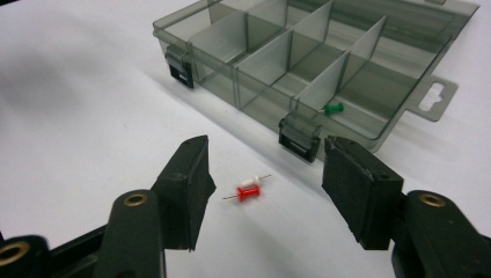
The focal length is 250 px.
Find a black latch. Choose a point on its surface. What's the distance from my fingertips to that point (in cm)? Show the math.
Where the fingertips would meet: pixel (264, 157), depth ≈ 11.2 cm
Black latch: pixel (299, 130), depth ≈ 14.7 cm
Ahead = object depth - fingertip depth = 14.7 - 11.2 = 3.5 cm
Right of the fingertips ≈ 2.3 cm
Down from the fingertips ≈ -1.4 cm
Distance = sqrt(ahead^2 + right^2 + down^2) = sqrt(3.5^2 + 2.3^2 + (-1.4)^2) = 4.4 cm
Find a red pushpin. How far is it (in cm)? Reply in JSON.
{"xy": [248, 188], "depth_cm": 15.6}
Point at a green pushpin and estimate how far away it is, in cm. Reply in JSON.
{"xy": [331, 109], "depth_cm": 18.8}
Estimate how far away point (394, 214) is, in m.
0.07
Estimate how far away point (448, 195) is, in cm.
15.0
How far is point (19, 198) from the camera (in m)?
0.16
